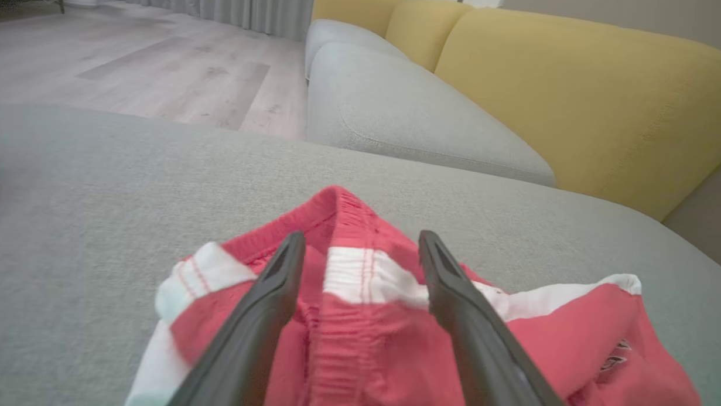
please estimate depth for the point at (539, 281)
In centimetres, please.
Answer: 23.4 cm
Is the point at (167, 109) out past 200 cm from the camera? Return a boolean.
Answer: false
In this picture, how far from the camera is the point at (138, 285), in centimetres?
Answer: 15.1 cm
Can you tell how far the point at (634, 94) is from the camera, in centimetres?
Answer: 59.3 cm
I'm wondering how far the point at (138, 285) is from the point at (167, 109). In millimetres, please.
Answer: 1258 mm
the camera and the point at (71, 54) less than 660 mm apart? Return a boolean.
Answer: false
